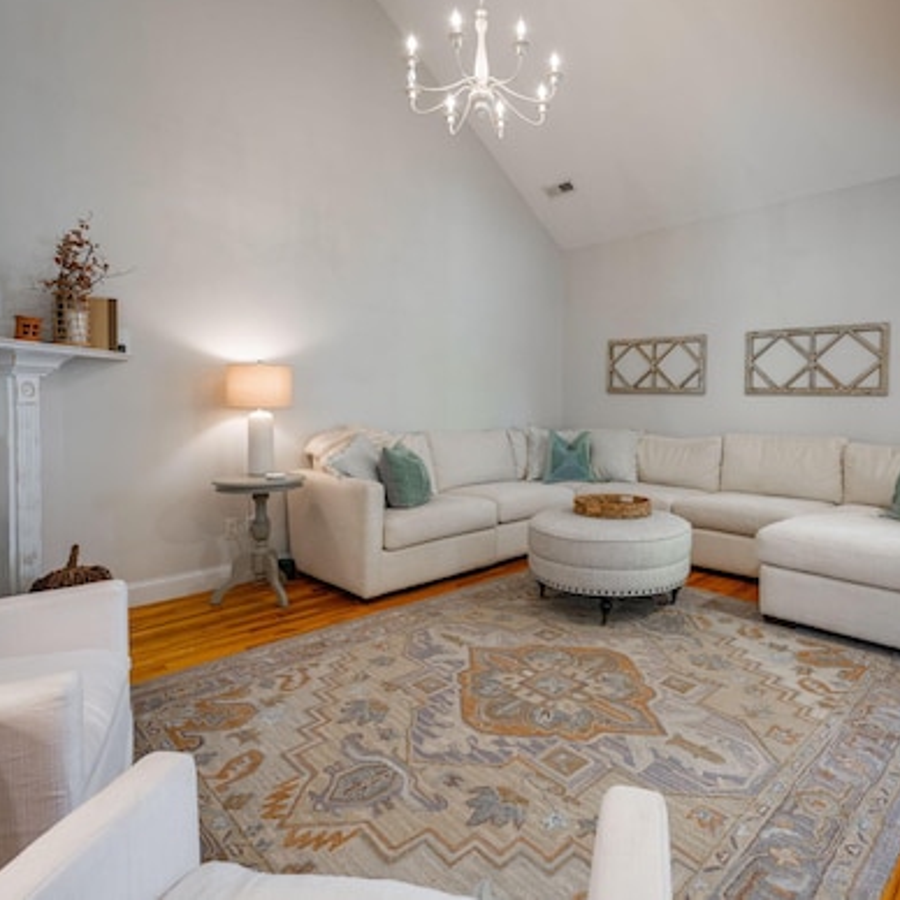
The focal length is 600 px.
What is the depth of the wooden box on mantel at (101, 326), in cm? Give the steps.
Opposite edges: (103, 297), (103, 349)
Real size ~ 24.9 cm
Apparent size = 349 - 297 = 52 px
Depth = focal length * real size / apparent size = 600 * 24.9 / 52 = 287.3 cm
